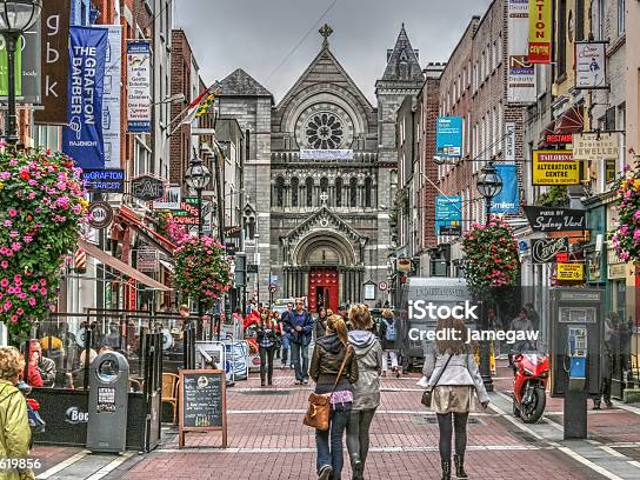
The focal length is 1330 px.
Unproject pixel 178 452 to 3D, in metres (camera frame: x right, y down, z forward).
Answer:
(-1.77, 2.66, 16.64)

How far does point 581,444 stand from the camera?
16.9 m

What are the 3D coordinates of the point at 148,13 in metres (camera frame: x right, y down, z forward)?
(-5.77, -7.63, 44.79)

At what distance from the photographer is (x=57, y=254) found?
14.9 meters

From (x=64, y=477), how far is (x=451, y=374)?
423cm

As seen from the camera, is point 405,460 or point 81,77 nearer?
point 405,460

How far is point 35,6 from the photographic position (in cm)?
1392

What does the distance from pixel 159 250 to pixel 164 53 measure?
38.9 ft

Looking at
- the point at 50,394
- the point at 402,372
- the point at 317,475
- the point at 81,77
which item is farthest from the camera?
the point at 402,372

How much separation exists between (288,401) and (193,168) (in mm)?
9286

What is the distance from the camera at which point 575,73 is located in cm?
3163

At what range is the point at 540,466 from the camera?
14873 millimetres

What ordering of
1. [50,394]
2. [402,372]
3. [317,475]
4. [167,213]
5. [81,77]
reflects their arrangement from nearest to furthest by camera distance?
[317,475], [50,394], [81,77], [402,372], [167,213]

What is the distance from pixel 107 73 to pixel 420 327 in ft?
45.4

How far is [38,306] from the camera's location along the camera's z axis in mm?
14773

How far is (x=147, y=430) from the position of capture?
1647cm

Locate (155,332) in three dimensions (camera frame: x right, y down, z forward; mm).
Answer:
(-2156, 1213, 17469)

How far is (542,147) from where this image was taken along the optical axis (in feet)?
120

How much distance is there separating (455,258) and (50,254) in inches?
1857

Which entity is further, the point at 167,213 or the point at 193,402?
the point at 167,213

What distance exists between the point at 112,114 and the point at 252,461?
47.0 feet

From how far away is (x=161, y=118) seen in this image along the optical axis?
4842 cm

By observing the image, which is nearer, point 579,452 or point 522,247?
point 579,452
